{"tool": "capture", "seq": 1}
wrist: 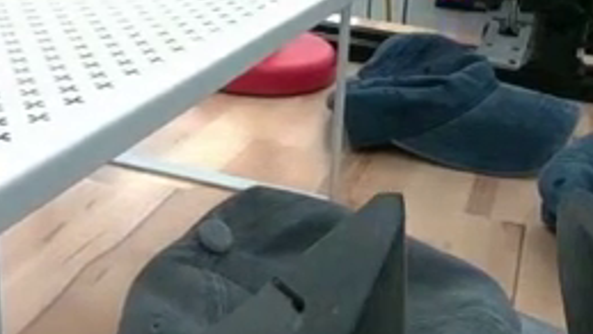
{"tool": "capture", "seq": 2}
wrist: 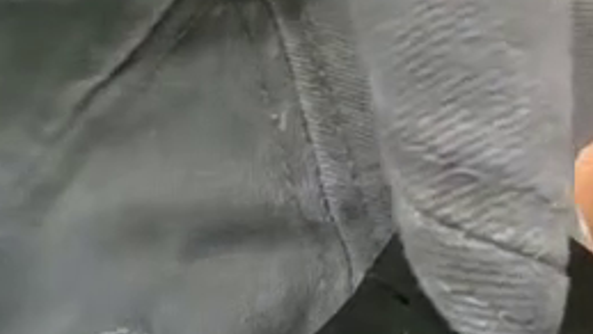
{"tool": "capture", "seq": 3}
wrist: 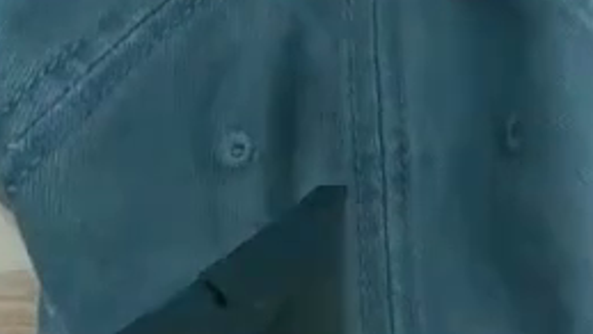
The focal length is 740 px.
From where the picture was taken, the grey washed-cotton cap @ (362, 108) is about 0.16 m away.
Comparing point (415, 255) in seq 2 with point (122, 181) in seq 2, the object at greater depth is point (122, 181) in seq 2.
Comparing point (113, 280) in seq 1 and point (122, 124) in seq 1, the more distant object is point (113, 280) in seq 1.
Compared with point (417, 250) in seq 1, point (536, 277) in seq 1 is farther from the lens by 0.06 m.
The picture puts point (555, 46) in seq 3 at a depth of 0.16 m.
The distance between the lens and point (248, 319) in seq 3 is 0.07 m.
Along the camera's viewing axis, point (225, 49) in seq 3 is 0.16 m out.
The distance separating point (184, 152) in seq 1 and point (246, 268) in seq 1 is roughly 0.25 m.
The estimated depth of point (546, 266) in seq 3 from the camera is 0.16 m.
